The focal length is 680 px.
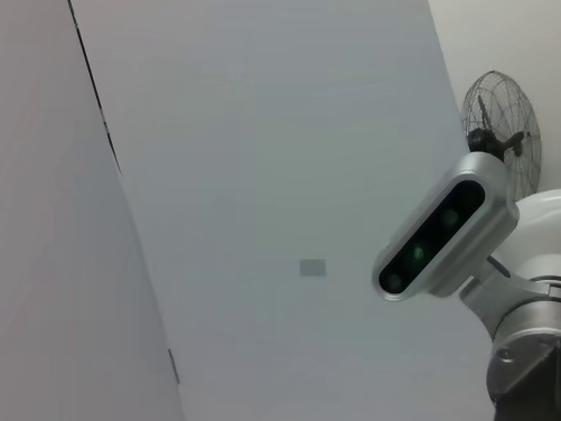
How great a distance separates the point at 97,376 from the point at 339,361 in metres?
0.280

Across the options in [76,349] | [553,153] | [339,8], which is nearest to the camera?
[76,349]

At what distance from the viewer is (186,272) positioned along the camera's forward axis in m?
0.832

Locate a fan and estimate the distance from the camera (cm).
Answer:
(502, 127), 245.6 cm

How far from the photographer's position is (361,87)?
0.767 m

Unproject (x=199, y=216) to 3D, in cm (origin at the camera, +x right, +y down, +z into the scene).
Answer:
(-9.8, 0.8, 82.2)

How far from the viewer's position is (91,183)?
763 millimetres

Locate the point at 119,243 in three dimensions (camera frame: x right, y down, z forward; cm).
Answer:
(-18.9, 3.9, 79.3)

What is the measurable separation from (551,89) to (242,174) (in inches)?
75.40

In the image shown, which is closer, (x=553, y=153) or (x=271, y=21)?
(x=271, y=21)

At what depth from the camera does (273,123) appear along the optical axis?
2.597ft

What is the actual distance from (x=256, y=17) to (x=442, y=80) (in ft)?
0.722

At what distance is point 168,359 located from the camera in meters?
0.838

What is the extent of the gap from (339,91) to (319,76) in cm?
2.8

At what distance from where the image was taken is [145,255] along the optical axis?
2.759 ft

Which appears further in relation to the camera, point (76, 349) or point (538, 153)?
point (538, 153)

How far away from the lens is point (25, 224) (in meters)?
0.625

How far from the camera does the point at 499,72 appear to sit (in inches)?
95.61
